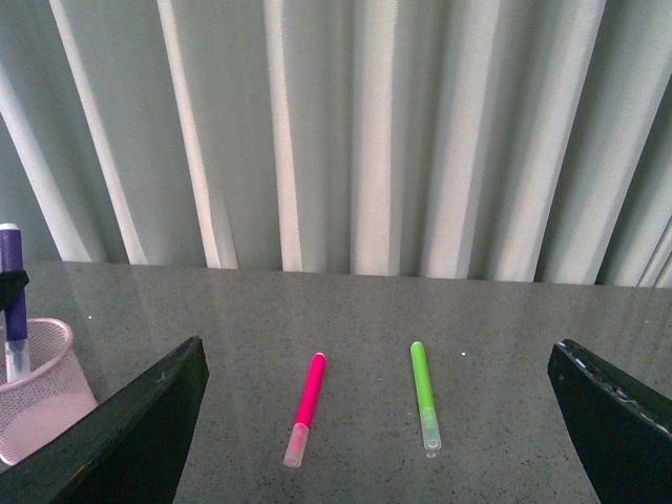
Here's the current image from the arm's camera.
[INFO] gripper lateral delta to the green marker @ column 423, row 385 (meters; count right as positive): 0.081
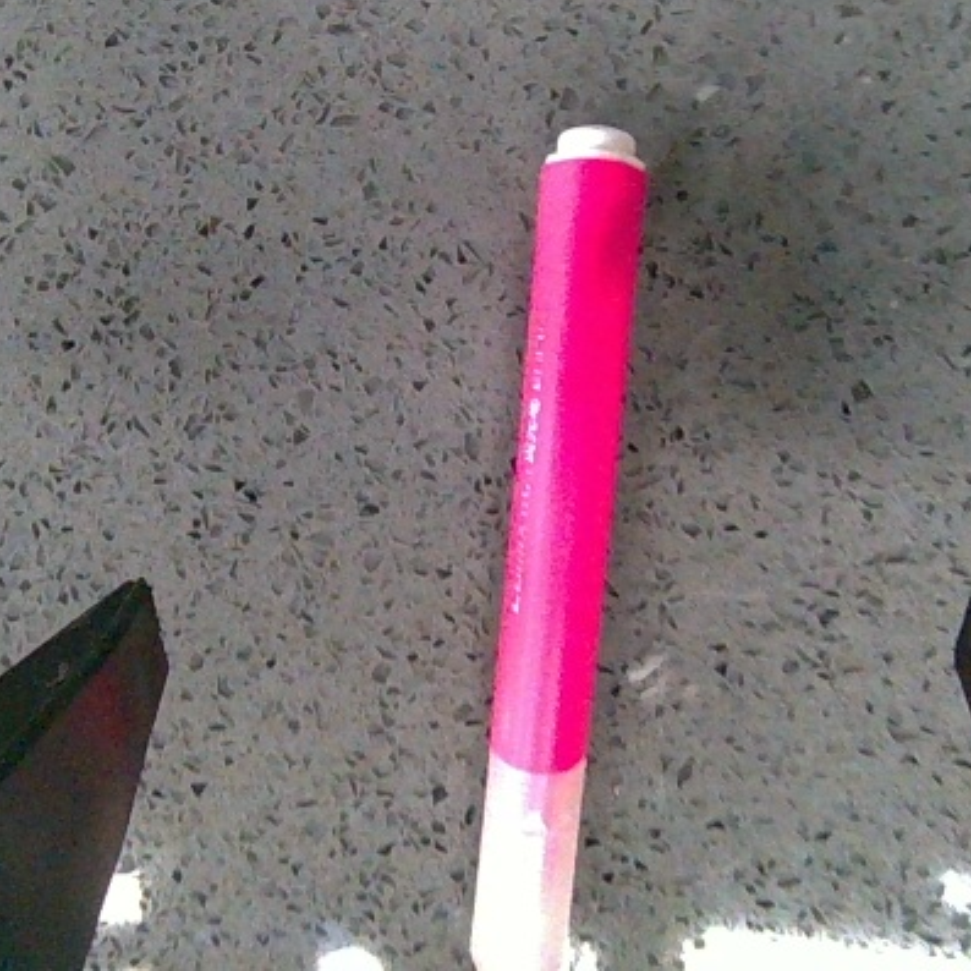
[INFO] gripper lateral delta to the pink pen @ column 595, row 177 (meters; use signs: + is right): 0.011
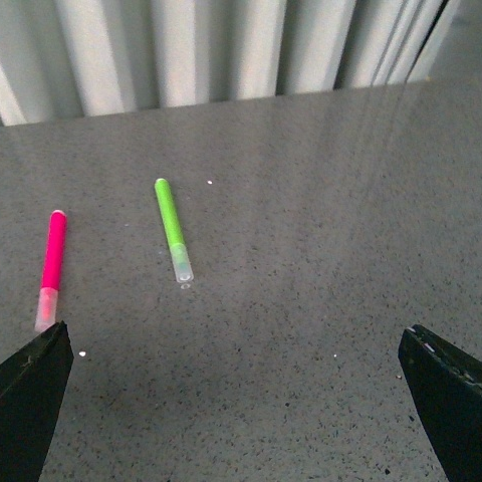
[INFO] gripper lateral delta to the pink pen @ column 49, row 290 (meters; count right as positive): -0.136
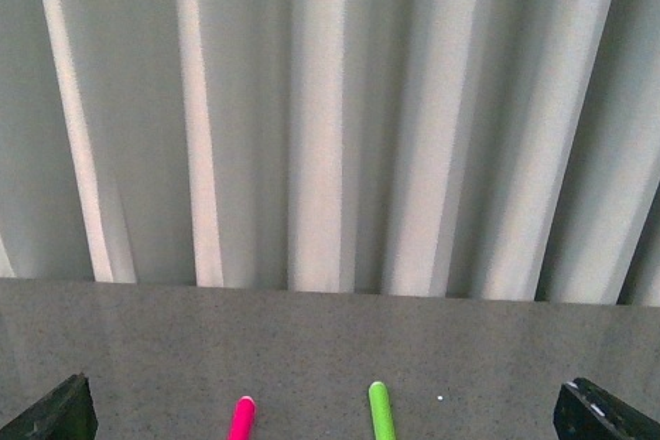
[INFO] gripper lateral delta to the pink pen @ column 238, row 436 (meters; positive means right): -0.033
